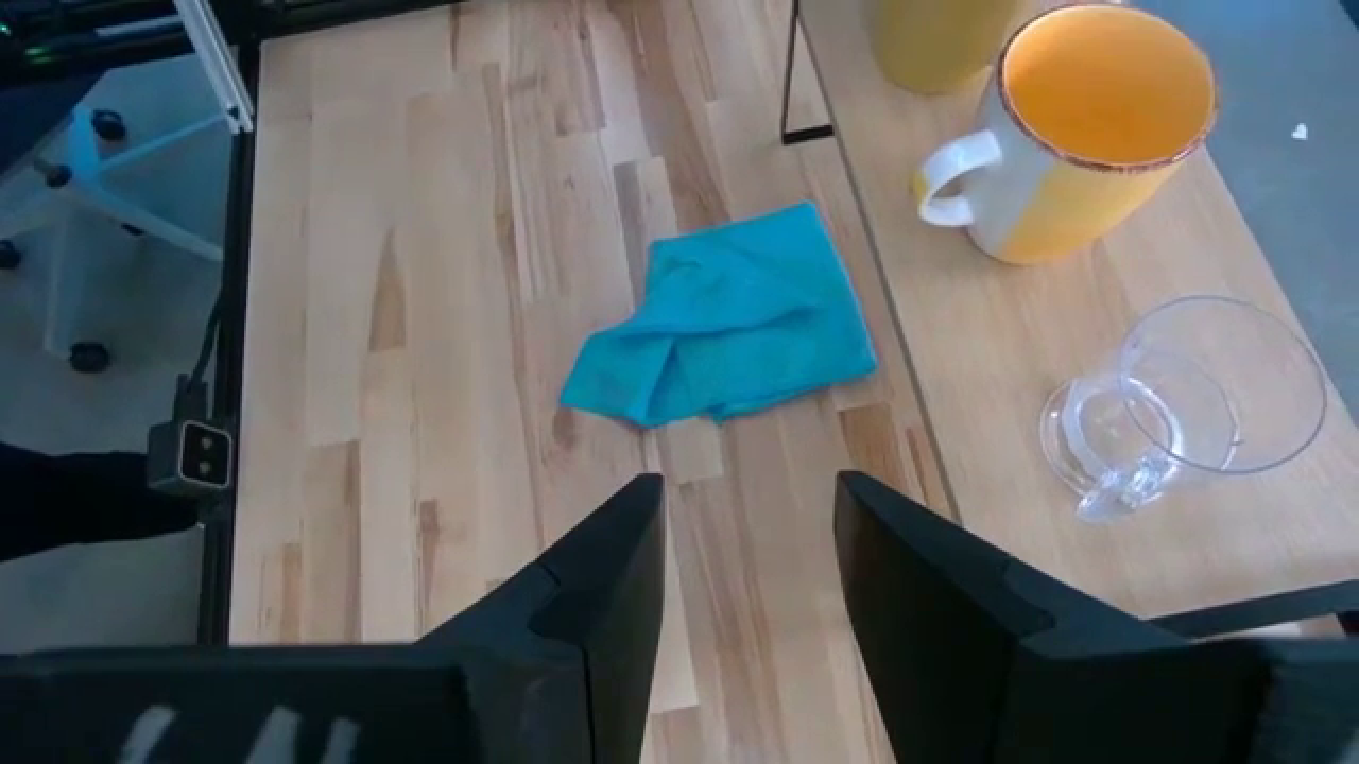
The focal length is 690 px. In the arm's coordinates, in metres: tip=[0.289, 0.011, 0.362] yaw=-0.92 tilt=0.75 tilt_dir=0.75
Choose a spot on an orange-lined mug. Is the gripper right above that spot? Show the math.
Orange-lined mug: pixel (1096, 115)
Where the gripper would land: (759, 621)
Error right in the picture ≈ 0.161 m
Error up in the picture ≈ 0.208 m
Picture right, in the arm's axes = (cos(yaw), sin(yaw)) = (cos(-0.92), sin(-0.92)) = (0.606, -0.796)
Picture up, in the arm's axes = (-sin(yaw), cos(yaw)) = (0.796, 0.606)
Move = error right × picture right + error up × picture up = 0.161 × (0.606, -0.796) + 0.208 × (0.796, 0.606) = (0.263, -0.002) m
Goal = tip + move = (0.289, 0.011) + (0.263, -0.002) = (0.552, 0.009) m
Length of the move = √(0.263² + (-0.002)²) = 0.263 m
Lined up (within 0.02 m)? 0.263 ≥ 0.02, so no
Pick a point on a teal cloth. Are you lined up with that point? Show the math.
Teal cloth: pixel (744, 336)
Where the gripper would land: (759, 621)
Error right in the picture ≈ -0.005 m
Error up in the picture ≈ 0.201 m
Picture right, in the arm's axes = (cos(yaw), sin(yaw)) = (cos(-0.92), sin(-0.92)) = (0.606, -0.796)
Picture up, in the arm's axes = (-sin(yaw), cos(yaw)) = (0.796, 0.606)
Move = error right × picture right + error up × picture up = -0.005 × (0.606, -0.796) + 0.201 × (0.796, 0.606) = (0.157, 0.126) m
Goal = tip + move = (0.289, 0.011) + (0.157, 0.126) = (0.446, 0.137) m
Length of the move = √(0.157² + 0.126²) = 0.201 m
Lined up (within 0.02 m)? 0.201 ≥ 0.02, so no
